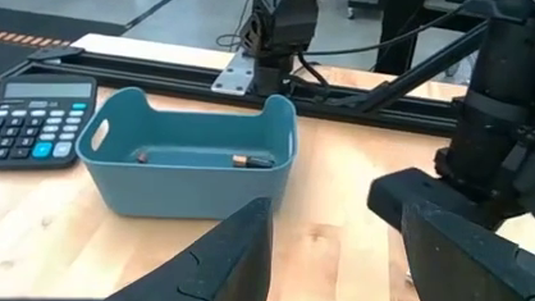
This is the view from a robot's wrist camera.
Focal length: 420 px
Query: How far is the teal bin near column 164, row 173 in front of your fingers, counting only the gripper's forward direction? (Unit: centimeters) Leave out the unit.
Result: 23.8
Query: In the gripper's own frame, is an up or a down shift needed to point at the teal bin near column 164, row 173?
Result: down
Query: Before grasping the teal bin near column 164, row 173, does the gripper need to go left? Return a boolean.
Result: True
